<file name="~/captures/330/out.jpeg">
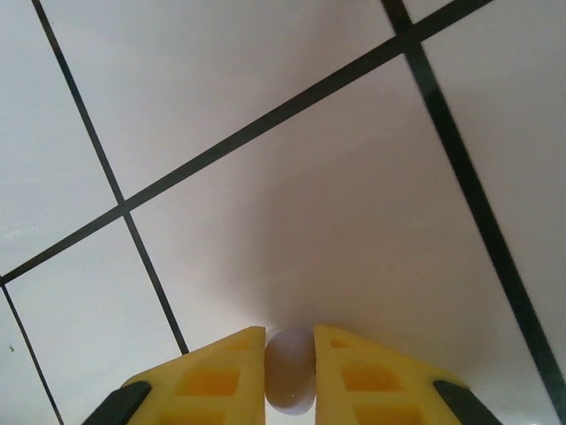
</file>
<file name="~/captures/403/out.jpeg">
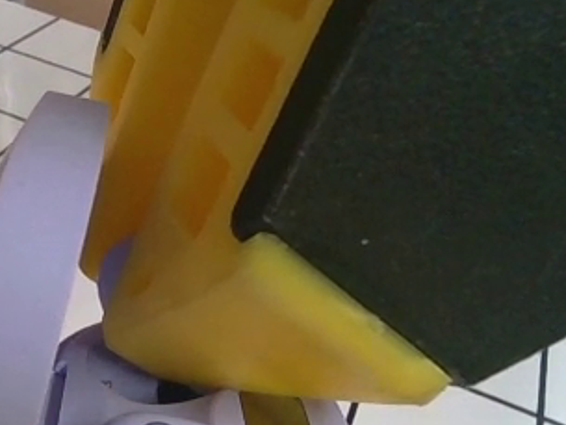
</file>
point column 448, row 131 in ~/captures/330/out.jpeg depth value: 7.3 centimeters
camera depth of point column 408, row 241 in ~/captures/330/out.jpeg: 8.0 centimeters
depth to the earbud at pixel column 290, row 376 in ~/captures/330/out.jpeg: 8.0 centimeters
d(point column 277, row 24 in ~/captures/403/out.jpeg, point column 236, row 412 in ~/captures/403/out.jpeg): 4.3 centimeters
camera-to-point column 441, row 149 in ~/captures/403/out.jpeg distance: 6.5 centimeters
